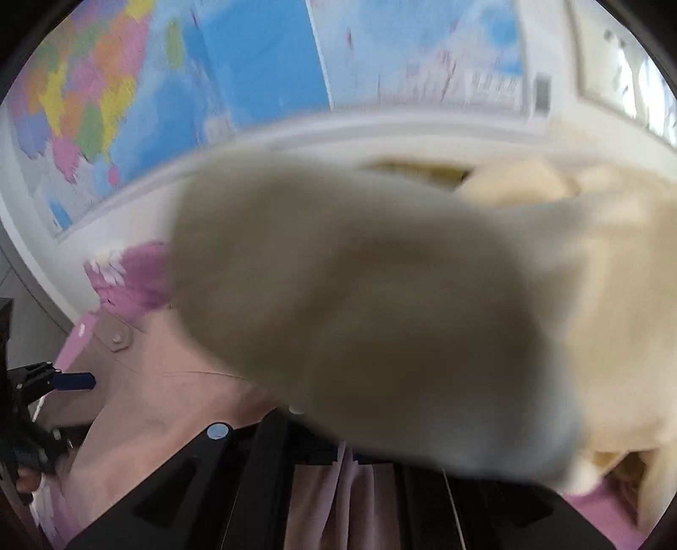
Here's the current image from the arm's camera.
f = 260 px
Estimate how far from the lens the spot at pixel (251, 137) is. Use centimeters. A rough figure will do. 16 centimeters from the camera.
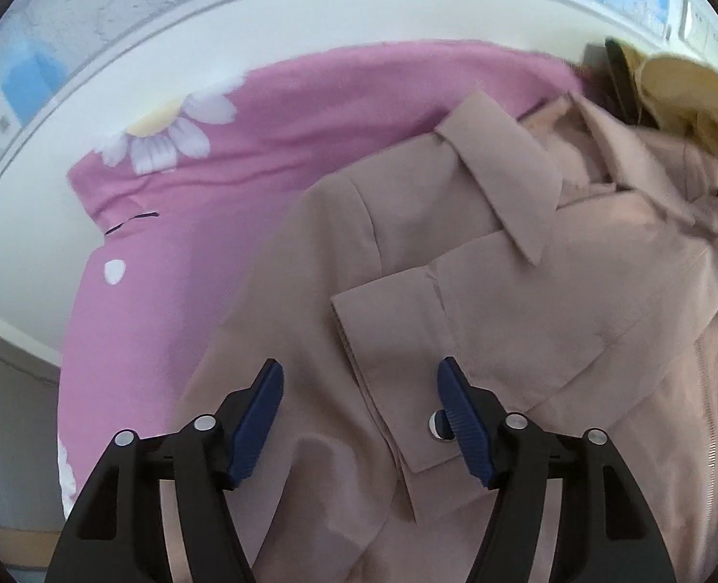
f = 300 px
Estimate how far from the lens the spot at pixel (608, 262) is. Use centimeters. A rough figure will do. 13 centimeters from the camera.
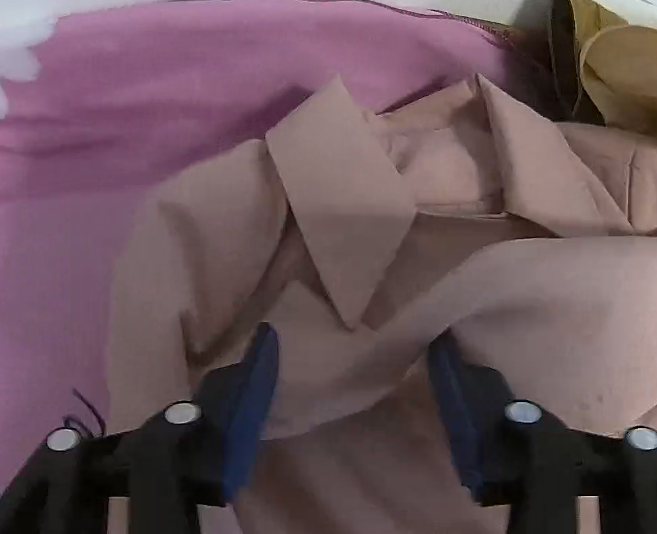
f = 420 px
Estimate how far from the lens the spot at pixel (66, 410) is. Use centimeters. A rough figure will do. 16 centimeters from the camera.
